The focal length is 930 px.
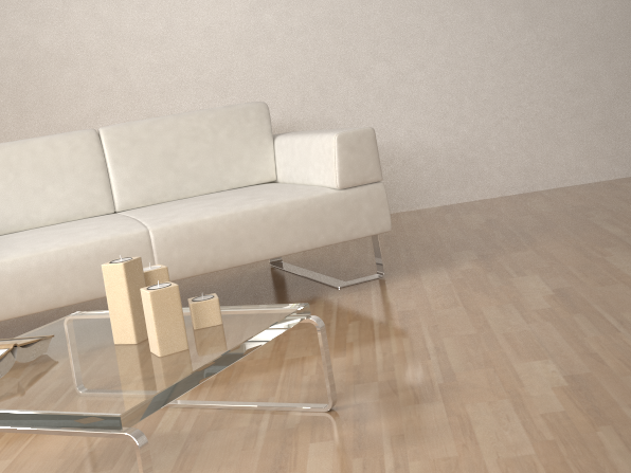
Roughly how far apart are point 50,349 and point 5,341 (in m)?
0.10

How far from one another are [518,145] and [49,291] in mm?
2970

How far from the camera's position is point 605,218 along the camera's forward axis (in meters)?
4.05

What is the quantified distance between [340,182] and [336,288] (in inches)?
16.9

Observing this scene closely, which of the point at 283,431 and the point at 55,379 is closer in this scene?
the point at 55,379

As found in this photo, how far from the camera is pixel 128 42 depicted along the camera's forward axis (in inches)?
201

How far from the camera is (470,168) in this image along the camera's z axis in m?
5.14

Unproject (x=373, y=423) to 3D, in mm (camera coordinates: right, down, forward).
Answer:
(124, 402, 2123)

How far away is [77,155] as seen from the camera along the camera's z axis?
11.8 feet

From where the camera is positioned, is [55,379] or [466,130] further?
[466,130]

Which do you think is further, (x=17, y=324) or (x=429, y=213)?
(x=429, y=213)

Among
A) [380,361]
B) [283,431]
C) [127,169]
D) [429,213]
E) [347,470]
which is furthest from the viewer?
[429,213]

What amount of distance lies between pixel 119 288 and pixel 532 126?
3.49 metres

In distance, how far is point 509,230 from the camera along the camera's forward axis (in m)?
4.14

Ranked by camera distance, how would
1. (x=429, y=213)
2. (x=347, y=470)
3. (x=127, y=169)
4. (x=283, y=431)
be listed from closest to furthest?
(x=347, y=470) < (x=283, y=431) < (x=127, y=169) < (x=429, y=213)

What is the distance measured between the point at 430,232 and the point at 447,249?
0.47 m

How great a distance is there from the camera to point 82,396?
5.82 ft

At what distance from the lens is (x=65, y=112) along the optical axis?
204 inches

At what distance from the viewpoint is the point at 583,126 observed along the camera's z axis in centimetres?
508

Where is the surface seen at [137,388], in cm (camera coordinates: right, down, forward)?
(-33, 28, 176)

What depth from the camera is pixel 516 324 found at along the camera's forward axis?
270 cm

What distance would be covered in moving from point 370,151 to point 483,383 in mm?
1294

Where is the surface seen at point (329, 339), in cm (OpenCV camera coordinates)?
(4, 30, 286)
